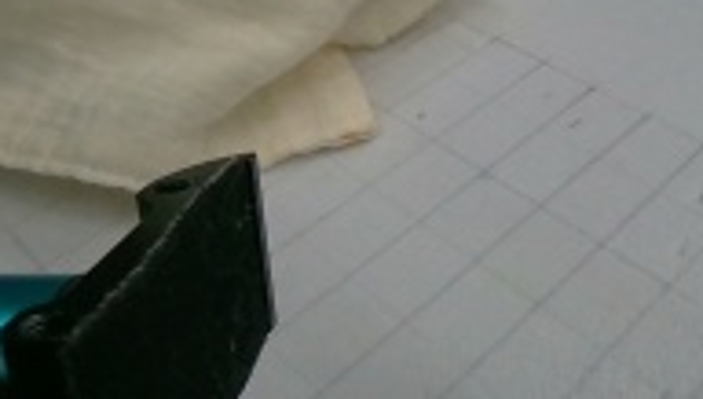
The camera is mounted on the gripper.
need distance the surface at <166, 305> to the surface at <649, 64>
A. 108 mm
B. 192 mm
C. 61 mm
B
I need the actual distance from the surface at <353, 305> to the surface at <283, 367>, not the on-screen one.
21 mm
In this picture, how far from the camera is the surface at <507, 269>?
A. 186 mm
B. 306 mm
A
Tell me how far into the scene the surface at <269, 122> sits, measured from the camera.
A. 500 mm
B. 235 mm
B
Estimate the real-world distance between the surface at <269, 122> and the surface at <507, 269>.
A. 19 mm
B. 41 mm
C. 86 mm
C
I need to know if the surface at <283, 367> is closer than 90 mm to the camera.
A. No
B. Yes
A
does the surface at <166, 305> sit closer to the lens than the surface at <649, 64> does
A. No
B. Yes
B
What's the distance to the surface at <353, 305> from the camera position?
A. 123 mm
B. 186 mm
B
